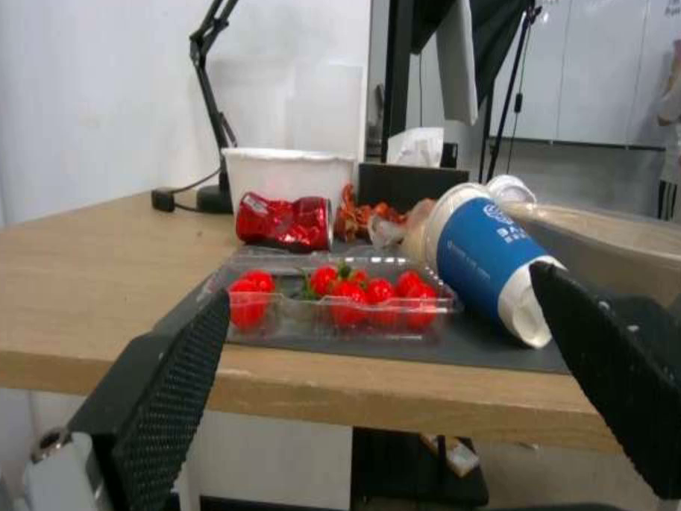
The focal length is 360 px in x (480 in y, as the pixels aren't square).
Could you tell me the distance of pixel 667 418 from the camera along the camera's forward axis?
67mm

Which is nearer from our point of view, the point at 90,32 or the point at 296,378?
the point at 296,378

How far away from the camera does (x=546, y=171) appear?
2816mm

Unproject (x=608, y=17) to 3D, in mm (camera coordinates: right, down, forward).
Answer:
(1728, -1151, 2272)

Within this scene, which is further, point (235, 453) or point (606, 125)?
point (606, 125)

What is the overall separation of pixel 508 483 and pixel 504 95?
6.322 feet

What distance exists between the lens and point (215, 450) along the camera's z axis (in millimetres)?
1017

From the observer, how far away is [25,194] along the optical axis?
3.022 ft

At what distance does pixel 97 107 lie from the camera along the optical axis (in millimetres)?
864

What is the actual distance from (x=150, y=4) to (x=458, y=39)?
3.031ft

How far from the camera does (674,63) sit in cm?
223.8

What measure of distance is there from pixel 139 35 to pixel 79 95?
0.615 feet

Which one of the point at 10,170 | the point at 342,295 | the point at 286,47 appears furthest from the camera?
the point at 10,170

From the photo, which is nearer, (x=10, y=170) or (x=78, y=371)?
(x=78, y=371)

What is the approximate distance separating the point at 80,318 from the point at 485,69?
134.1cm

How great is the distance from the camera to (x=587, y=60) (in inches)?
91.76

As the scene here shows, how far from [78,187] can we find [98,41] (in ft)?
0.887

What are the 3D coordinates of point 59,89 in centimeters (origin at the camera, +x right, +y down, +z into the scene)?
(-66.3, -29.5, 86.2)

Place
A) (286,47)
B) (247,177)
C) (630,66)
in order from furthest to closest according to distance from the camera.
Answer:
(630,66) → (286,47) → (247,177)

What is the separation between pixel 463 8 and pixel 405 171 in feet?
2.241

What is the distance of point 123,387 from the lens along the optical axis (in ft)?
0.246

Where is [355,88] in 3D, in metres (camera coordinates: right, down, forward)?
(0.034, -0.262, 0.760)

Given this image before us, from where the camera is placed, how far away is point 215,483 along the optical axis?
1.040m
